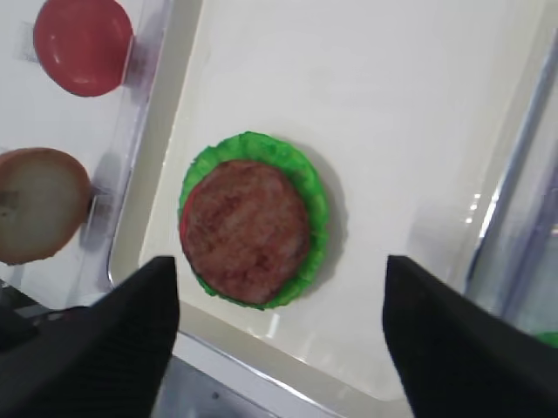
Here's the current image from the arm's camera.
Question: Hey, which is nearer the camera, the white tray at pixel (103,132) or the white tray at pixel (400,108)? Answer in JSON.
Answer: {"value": "white tray at pixel (400,108)"}

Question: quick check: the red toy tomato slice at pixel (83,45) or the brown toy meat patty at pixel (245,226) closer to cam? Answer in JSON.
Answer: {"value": "brown toy meat patty"}

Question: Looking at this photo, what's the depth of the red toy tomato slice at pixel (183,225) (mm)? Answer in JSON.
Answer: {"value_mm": 299}

